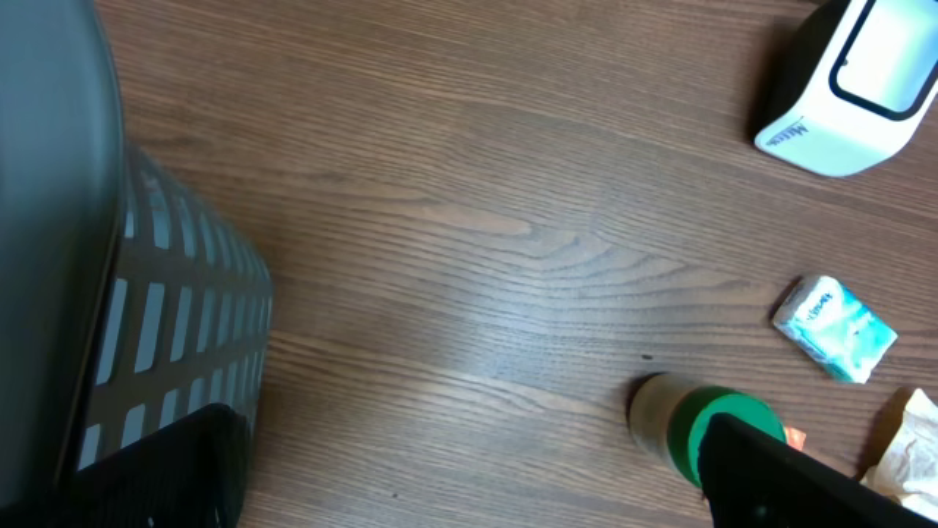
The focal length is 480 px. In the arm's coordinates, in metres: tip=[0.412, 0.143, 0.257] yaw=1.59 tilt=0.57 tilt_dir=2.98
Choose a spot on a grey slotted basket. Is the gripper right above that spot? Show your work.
Grey slotted basket: pixel (186, 310)
Spot straight below the gripper: (427, 346)
Gap right in the picture ≈ -0.095 m
Gap up in the picture ≈ 0.024 m
Picture right, in the arm's axes = (cos(yaw), sin(yaw)) = (cos(1.59), sin(1.59)) = (-0.019, 1.000)
Picture up, in the arm's axes = (-sin(yaw), cos(yaw)) = (-1.000, -0.019)
Move = gap right × picture right + gap up × picture up = -0.095 × (-0.019, 1.000) + 0.024 × (-1.000, -0.019) = (-0.022, -0.095) m
New position = tip + move = (0.412, 0.143) + (-0.022, -0.095) = (0.390, 0.048) m
Length of the move = √((-0.022)² + (-0.095)²) = 0.098 m
Lined up (within 0.02 m)? 0.098 ≥ 0.02, so no
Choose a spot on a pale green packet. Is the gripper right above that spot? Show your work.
Pale green packet: pixel (822, 317)
Spot straight below the gripper: (427, 346)
Gap right in the picture ≈ 0.301 m
Gap up in the picture ≈ 0.024 m
Picture right, in the arm's axes = (cos(yaw), sin(yaw)) = (cos(1.59), sin(1.59)) = (-0.019, 1.000)
Picture up, in the arm's axes = (-sin(yaw), cos(yaw)) = (-1.000, -0.019)
Move = gap right × picture right + gap up × picture up = 0.301 × (-0.019, 1.000) + 0.024 × (-1.000, -0.019) = (-0.030, 0.301) m
New position = tip + move = (0.412, 0.143) + (-0.030, 0.301) = (0.382, 0.444) m
Length of the move = √((-0.030)² + 0.301²) = 0.302 m
Lined up (within 0.02 m)? 0.302 ≥ 0.02, so no
